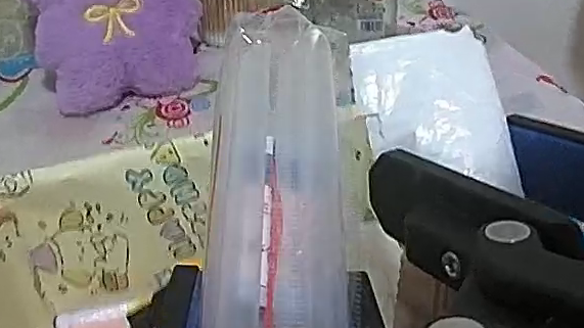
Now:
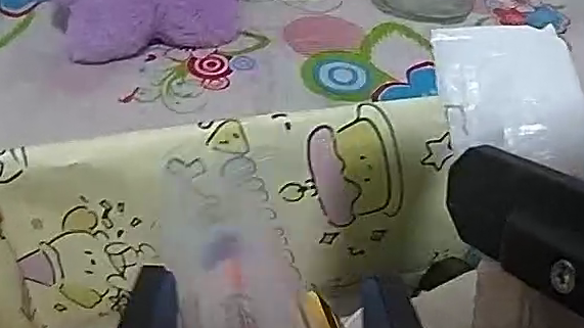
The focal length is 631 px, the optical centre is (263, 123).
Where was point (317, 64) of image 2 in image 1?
hidden
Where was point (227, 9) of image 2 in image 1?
[185, 61]
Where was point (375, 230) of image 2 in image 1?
hidden
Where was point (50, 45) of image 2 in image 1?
[43, 103]
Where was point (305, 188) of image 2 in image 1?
hidden
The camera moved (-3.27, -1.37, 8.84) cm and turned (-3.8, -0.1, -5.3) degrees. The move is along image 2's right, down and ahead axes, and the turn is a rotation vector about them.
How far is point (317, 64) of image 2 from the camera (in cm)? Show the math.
Same point in image 1: hidden, so can't triangulate
Estimated depth ≈ 40.2 cm
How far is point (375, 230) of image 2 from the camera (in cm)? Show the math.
Same point in image 1: hidden, so can't triangulate
Estimated depth ≈ 22.0 cm
